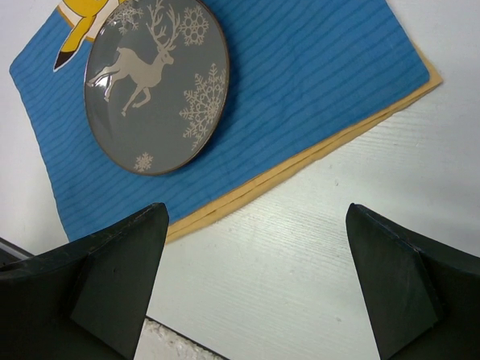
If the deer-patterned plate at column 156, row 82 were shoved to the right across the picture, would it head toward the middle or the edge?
the middle
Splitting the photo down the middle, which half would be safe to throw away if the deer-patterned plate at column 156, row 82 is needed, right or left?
right
